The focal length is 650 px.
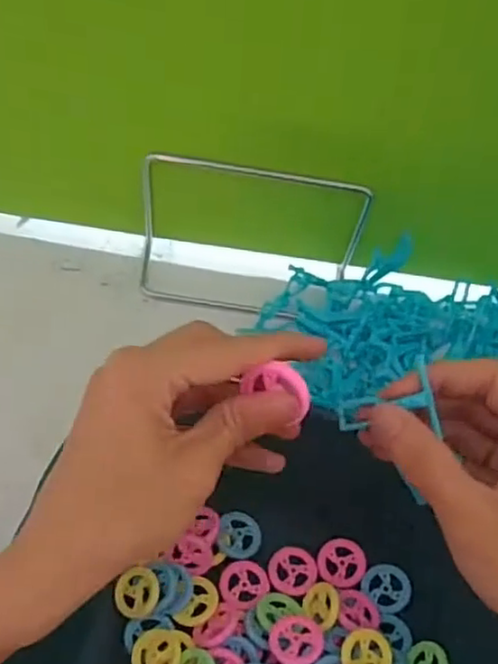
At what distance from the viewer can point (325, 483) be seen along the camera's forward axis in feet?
1.32

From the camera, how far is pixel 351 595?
0.36 meters

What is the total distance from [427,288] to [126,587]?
29.9 cm

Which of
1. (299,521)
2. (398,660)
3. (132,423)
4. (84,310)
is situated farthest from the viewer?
(84,310)

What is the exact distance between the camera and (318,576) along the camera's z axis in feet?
1.23

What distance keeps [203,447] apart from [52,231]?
0.32m

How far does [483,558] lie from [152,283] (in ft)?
1.06

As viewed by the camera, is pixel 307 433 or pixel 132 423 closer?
pixel 132 423

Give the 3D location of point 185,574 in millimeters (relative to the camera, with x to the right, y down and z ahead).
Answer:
(-37, 142, 358)

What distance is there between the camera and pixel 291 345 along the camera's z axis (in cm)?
26.9

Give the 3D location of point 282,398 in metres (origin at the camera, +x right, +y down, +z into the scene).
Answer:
(0.013, 0.027, 0.258)

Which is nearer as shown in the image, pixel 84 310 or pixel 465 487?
pixel 465 487

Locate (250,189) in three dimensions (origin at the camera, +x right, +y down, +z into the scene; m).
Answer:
(0.000, -0.117, 0.597)

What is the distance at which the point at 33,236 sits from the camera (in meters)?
0.50

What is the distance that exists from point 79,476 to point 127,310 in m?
0.26

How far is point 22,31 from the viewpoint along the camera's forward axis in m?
0.48

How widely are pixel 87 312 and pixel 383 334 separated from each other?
0.683 feet

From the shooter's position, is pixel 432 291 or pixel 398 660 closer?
pixel 398 660

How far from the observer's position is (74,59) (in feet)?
1.71

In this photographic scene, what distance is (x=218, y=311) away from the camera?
1.591 ft

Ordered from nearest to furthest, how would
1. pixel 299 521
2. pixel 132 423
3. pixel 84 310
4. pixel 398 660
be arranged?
pixel 132 423
pixel 398 660
pixel 299 521
pixel 84 310

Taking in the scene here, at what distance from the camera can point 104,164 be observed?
56.4cm
